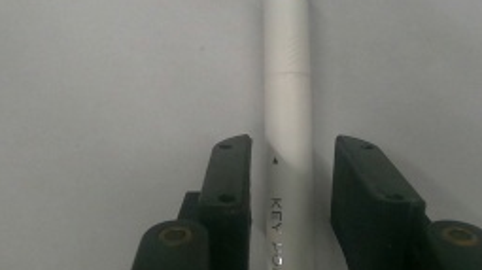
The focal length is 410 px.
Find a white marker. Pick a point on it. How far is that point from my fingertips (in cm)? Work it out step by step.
Where the fingertips would meet: at (279, 167), depth ≈ 11.2 cm
White marker: at (288, 72), depth ≈ 11.1 cm
Ahead = object depth - fingertip depth = 11.1 - 11.2 = -0.1 cm
Right of the fingertips ≈ 0.2 cm
Down from the fingertips ≈ -2.6 cm
Straight-line distance = √(ahead² + right² + down²) = √((-0.1)² + 0.2² + (-2.6)²) = 2.6 cm
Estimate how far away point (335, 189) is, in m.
0.11
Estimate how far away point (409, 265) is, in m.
0.07
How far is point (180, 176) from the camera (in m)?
0.12
